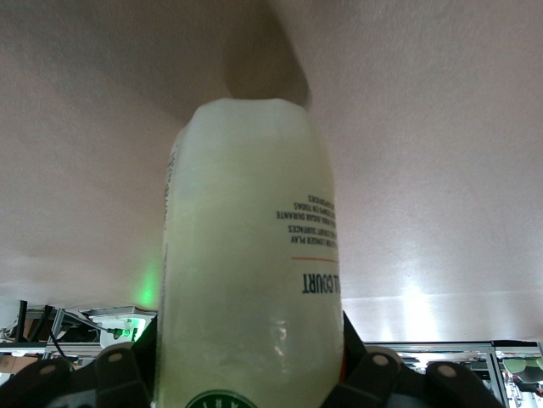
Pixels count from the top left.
What's the straight-line gap from fingertip to the can seen at (250, 255)? A rough figure will do. Write numbers in words.

Three inches.

